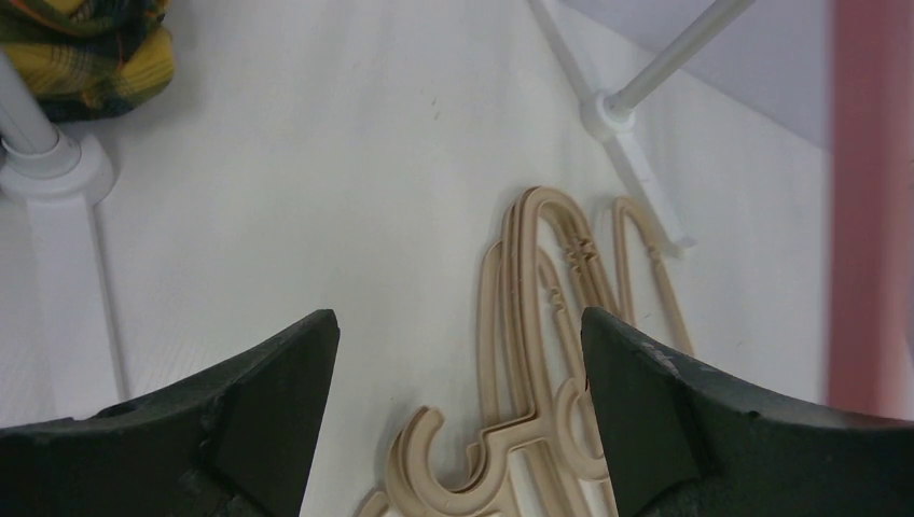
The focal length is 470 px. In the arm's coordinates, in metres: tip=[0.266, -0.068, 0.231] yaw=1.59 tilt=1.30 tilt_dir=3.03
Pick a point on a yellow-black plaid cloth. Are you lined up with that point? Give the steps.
Yellow-black plaid cloth: pixel (86, 47)
Going straight down, the gripper lands at: (334, 391)
Gap right in the picture ~ -0.166 m
Gap up in the picture ~ 0.168 m
Picture right, in the arm's axes = (cos(yaw), sin(yaw)) = (cos(1.59), sin(1.59)) = (-0.019, 1.000)
Picture up, in the arm's axes = (-sin(yaw), cos(yaw)) = (-1.000, -0.019)
Move = gap right * picture right + gap up * picture up = -0.166 * (-0.019, 1.000) + 0.168 * (-1.000, -0.019) = (-0.165, -0.169) m
Goal = tip + move = (0.266, -0.068) + (-0.165, -0.169) = (0.101, -0.237) m
Distance to move = sqrt((-0.165)**2 + (-0.169)**2) = 0.236 m
Lined up (within 0.02 m)? 0.236 >= 0.02, so no
